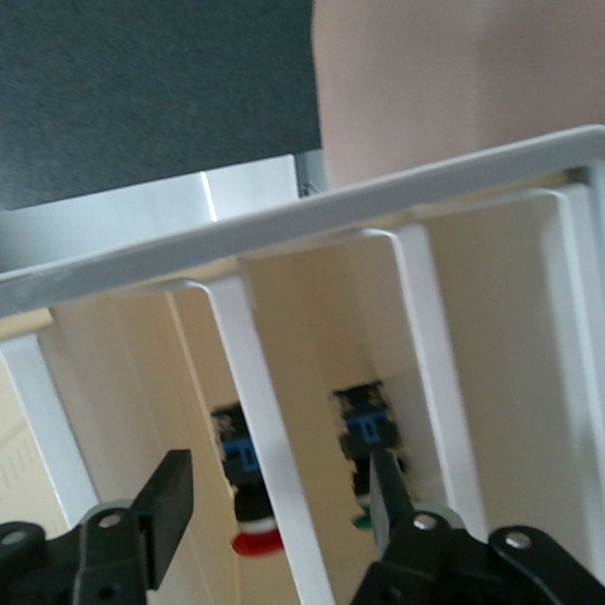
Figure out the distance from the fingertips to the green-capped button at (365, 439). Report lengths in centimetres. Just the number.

12.4

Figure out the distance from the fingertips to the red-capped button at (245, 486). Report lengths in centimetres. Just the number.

10.6

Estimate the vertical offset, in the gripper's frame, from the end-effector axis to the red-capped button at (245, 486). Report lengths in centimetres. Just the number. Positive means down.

4.2

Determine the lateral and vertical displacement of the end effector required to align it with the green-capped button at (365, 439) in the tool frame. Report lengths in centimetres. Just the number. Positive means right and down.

[4.2, 2.4]

